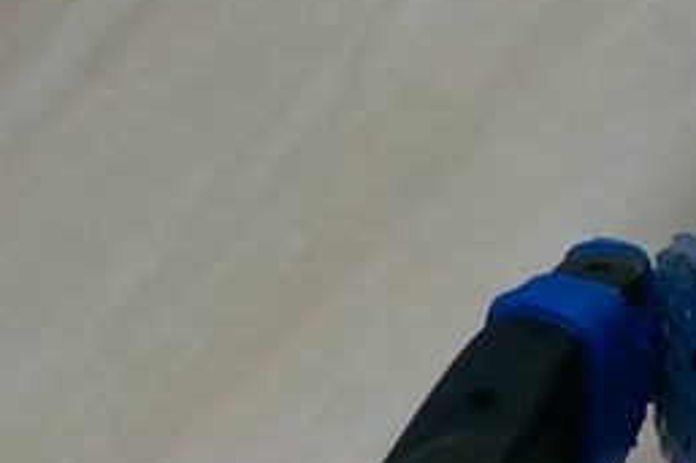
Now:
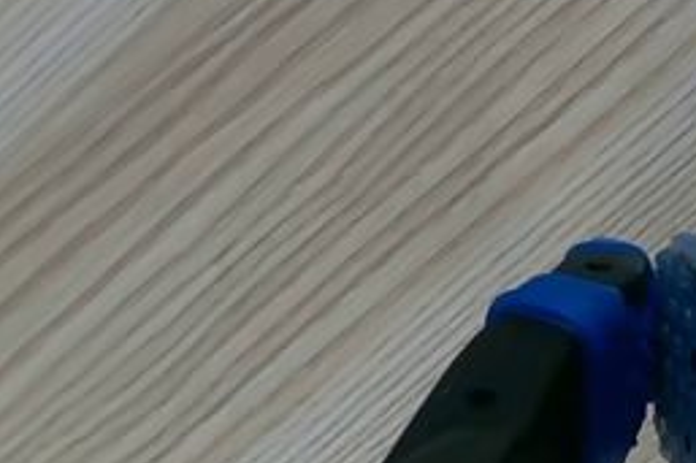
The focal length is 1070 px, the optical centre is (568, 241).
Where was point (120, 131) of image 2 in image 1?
out of view
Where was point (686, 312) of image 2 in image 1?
on the gripper
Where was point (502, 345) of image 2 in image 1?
on the gripper
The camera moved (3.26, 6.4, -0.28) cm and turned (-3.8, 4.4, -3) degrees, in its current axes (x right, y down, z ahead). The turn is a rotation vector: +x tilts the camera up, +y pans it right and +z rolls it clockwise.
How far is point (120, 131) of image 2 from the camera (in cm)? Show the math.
In image 1: out of view, so can't triangulate
Depth by eye ≈ 20.4 cm
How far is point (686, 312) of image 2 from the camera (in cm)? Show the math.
In image 1: it moves with the camera, so can't triangulate
Depth by eye ≈ 10.1 cm
